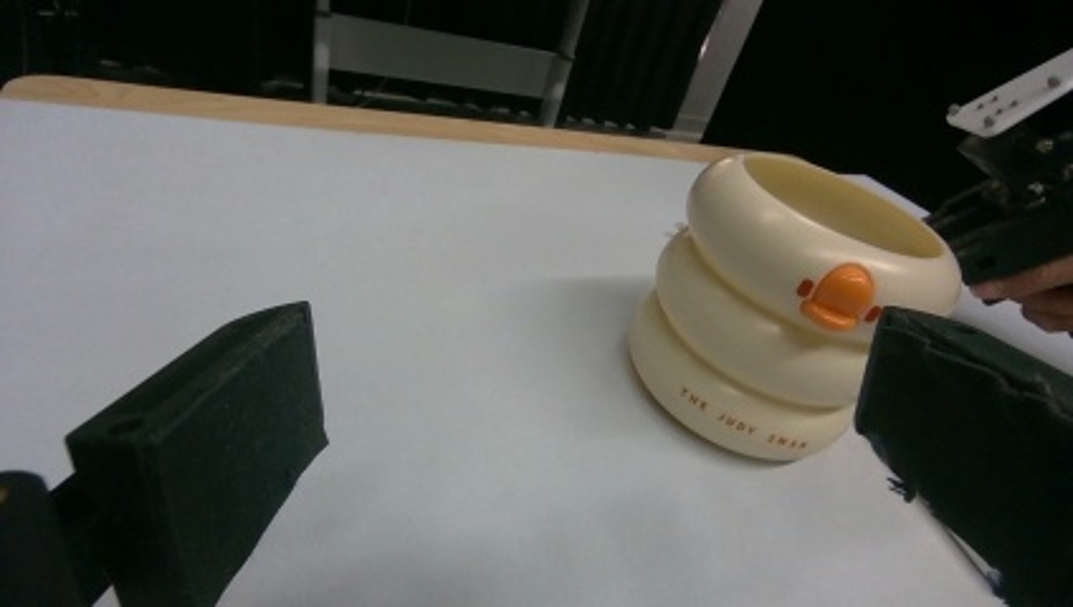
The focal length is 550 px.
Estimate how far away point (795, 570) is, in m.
0.191
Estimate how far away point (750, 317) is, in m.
0.194
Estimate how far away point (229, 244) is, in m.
0.248
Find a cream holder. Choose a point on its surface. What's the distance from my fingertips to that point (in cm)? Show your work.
Where the fingertips would meet: at (583, 340), depth: about 11.4 cm
Cream holder: at (790, 226), depth: about 17.9 cm
Forward = object depth - fingertip depth = 17.9 - 11.4 = 6.5 cm
Right of the fingertips: about 7.3 cm
Down from the fingertips: about -3.3 cm
Total distance = sqrt(forward^2 + right^2 + down^2) = sqrt(6.5^2 + 7.3^2 + (-3.3)^2) = 10.3 cm
